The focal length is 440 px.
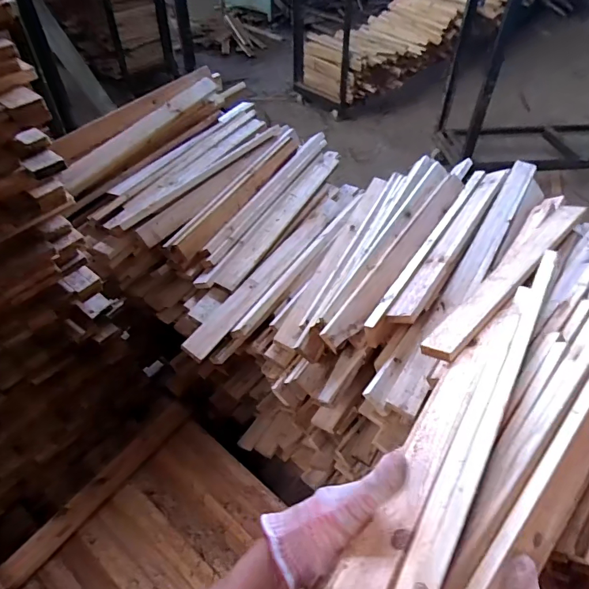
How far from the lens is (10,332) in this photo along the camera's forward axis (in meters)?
0.652

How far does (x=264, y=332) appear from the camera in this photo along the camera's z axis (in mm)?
771

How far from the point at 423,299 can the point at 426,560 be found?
38.1cm

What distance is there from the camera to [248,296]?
806 mm

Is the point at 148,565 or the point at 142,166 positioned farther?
the point at 142,166

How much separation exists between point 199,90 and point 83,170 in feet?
1.231

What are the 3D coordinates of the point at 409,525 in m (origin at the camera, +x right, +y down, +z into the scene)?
(0.097, 0.195, 0.369)

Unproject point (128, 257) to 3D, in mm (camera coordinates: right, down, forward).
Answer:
(-323, -71, 850)

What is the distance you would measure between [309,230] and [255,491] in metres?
0.546

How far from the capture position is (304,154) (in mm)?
1048

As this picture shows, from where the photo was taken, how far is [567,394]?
17.17 inches

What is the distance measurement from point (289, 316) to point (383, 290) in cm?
17.4

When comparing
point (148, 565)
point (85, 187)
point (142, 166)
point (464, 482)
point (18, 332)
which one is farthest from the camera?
point (142, 166)

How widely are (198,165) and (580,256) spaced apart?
0.756 m

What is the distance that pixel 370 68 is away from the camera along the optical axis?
251.8 centimetres

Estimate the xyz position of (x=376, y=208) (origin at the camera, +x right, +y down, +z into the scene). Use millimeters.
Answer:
(169, -179, 905)

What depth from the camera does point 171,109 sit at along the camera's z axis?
102.1cm

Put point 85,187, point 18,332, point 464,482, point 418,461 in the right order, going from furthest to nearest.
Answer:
point 85,187 → point 18,332 → point 418,461 → point 464,482

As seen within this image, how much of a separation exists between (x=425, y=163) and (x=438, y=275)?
0.333 metres

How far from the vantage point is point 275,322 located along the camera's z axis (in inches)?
30.40

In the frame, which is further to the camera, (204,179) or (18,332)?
(204,179)

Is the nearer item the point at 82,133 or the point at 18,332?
the point at 18,332

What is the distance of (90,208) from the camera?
2.916ft
